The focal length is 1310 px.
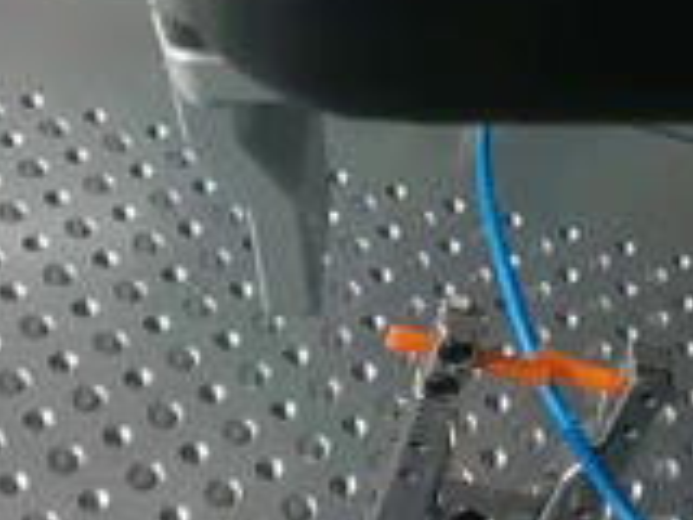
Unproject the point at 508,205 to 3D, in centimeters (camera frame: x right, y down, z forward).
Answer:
(5.5, -1.8, 43.9)

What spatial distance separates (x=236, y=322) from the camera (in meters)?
0.381

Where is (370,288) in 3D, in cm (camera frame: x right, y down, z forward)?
(0.7, 0.9, 40.1)

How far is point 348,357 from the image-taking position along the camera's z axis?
38.0cm

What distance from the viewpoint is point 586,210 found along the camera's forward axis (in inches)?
17.55

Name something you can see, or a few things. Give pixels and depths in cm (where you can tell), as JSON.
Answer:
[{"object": "fork clip", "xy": [478, 491], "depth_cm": 20.2}, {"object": "blue cable", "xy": [504, 262]}]

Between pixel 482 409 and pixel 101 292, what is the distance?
11.3 cm

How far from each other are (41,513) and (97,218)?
0.101 m

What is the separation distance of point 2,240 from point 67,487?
0.086 metres

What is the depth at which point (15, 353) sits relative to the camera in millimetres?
360

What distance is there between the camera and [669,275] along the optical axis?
431 mm

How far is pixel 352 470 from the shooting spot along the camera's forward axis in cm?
35.4

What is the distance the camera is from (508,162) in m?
0.455

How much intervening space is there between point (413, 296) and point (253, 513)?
93mm

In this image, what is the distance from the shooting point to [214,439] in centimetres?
35.3

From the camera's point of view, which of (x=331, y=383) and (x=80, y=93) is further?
(x=80, y=93)

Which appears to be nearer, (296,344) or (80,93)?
(296,344)
